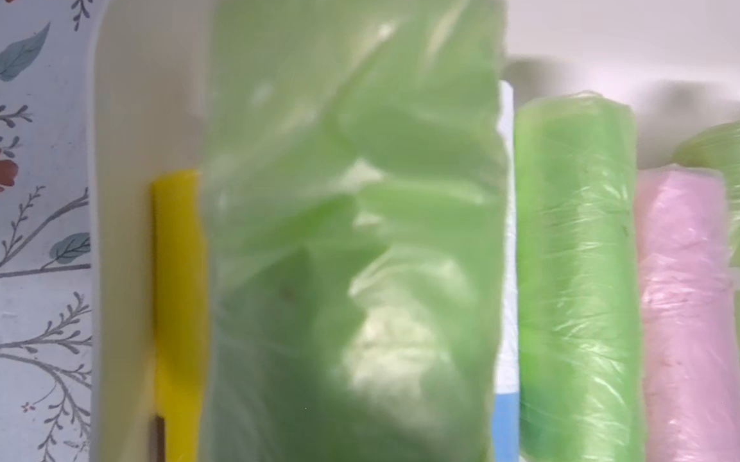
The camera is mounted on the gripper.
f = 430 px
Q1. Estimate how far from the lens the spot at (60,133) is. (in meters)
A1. That's 0.183 m.

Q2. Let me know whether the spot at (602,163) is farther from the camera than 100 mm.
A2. Yes.

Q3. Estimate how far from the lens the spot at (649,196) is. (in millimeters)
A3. Close to 189 mm.

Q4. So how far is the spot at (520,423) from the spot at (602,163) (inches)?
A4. Roughly 4.0 in in a straight line.

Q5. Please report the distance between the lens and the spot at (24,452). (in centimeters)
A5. 16.1 cm from the camera.

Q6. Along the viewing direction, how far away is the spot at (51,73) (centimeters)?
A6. Roughly 18.7 cm from the viewpoint.

